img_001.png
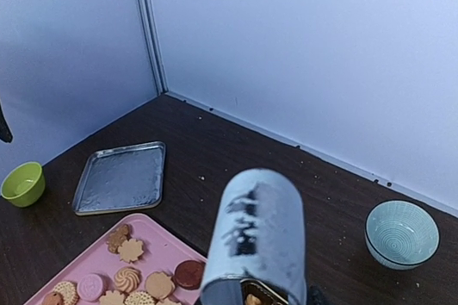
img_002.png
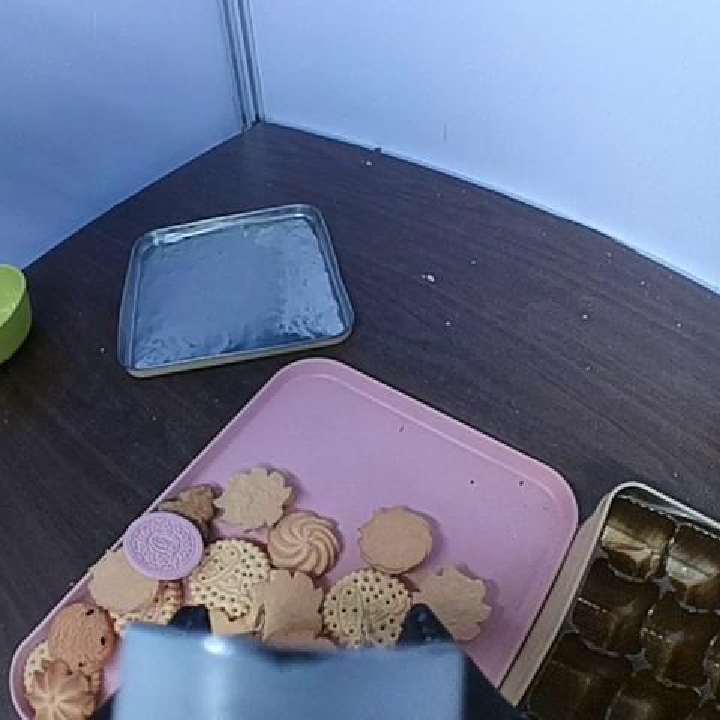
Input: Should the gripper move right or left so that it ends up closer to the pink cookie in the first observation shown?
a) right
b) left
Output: b)
